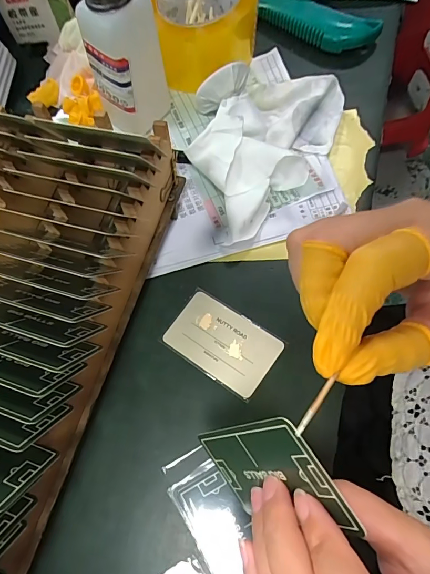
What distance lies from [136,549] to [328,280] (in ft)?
0.72

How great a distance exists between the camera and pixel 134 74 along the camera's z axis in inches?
12.77

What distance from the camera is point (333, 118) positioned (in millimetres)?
379

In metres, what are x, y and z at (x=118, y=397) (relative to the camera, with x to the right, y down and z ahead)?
(-0.077, 0.089, 0.267)

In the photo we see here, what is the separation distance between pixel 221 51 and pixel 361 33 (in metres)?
0.13

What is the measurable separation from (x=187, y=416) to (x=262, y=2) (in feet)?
1.42

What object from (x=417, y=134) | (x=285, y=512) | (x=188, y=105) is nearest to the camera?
(x=285, y=512)

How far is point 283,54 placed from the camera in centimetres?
41.3

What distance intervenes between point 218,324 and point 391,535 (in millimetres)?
179

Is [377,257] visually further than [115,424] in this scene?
No

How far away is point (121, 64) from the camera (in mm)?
312

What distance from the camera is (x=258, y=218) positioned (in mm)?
334

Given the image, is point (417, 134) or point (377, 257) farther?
point (417, 134)

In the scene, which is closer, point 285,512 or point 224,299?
point 285,512

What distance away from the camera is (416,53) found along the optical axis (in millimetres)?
1256

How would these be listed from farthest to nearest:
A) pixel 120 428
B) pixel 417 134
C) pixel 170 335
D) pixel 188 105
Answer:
pixel 417 134
pixel 188 105
pixel 170 335
pixel 120 428

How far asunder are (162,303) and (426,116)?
1.15 metres

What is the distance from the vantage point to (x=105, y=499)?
0.776 feet

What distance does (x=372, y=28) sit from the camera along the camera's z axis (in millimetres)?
404

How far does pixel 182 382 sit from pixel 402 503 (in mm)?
245

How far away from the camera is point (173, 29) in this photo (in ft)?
1.17

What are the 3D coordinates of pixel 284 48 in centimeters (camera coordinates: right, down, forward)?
(6.5, -23.7, 41.6)

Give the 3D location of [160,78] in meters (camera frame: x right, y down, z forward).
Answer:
(-0.054, -0.188, 0.355)
